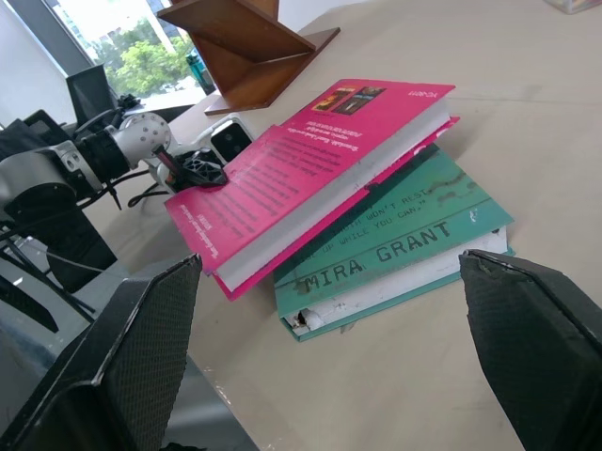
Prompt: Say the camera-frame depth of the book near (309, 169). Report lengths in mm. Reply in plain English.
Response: That's 281 millimeters.

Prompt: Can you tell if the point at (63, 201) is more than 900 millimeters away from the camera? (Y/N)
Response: N

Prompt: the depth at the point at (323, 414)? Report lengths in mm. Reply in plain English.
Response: It's roughly 213 millimeters from the lens.

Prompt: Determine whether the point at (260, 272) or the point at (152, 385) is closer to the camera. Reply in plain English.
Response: The point at (152, 385) is the nearer one.

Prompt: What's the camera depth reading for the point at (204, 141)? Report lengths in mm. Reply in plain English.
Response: Roughly 424 millimeters.

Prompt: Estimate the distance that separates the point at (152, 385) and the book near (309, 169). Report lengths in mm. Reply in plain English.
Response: Roughly 228 millimeters in a straight line.

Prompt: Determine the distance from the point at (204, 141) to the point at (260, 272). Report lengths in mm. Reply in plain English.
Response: Around 229 millimeters.

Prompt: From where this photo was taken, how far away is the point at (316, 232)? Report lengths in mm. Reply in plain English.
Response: It's about 261 millimeters away.

